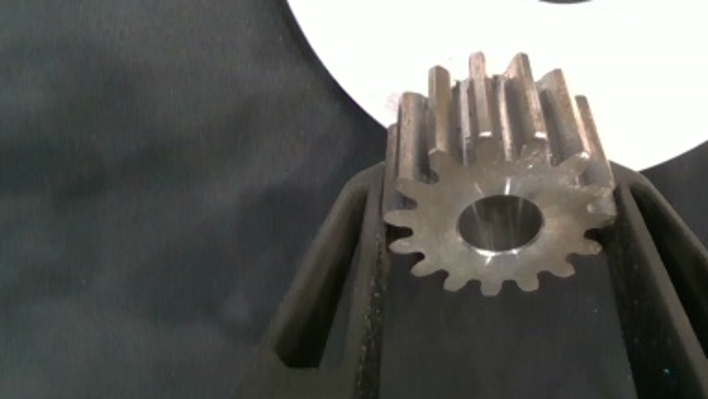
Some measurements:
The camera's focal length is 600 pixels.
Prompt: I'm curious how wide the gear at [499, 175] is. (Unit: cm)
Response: Approx. 3.8 centimeters.

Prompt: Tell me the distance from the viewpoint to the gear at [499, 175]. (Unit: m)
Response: Approx. 0.100 meters.

